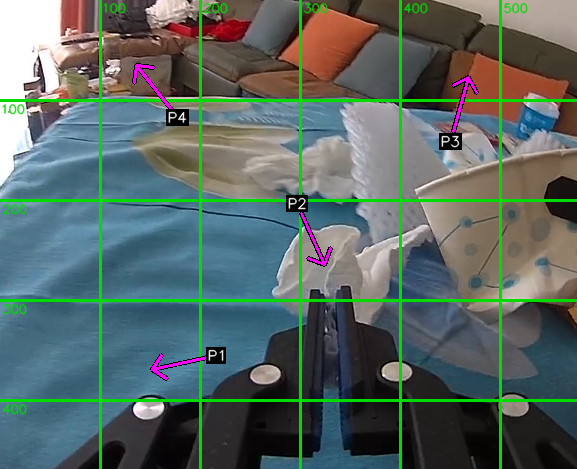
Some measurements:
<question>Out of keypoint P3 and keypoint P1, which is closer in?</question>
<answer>keypoint P1</answer>
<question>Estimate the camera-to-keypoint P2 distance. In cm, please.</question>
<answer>15.6 cm</answer>
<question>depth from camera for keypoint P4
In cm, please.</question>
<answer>99.3 cm</answer>
